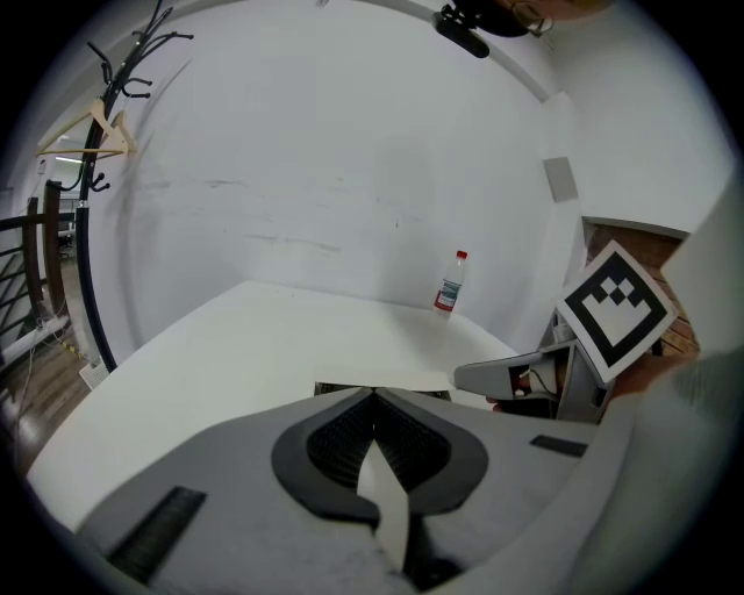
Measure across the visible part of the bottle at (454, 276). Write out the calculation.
True size ~ 19.5 cm
Edges: (442, 310), (464, 252)
Size in the image = sqrt((464 - 442)**2 + (310 - 252)**2) = 62 px
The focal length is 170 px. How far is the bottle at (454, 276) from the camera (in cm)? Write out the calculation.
Distance from the camera = focal length * true size / size in the image = 170 * 19.5 / 62 = 53.5 cm
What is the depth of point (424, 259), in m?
0.586
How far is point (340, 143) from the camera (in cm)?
42.6
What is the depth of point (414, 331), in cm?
43.4
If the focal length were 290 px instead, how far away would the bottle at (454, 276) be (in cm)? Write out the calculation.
Distance from the camera = focal length * true size / size in the image = 290 * 19.5 / 62 = 91.2 cm
